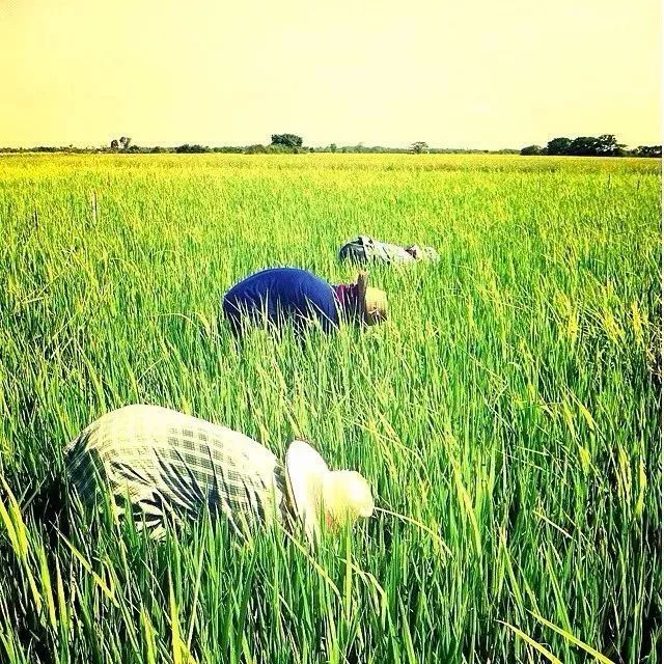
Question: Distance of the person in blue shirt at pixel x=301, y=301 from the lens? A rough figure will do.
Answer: 4.8 m.

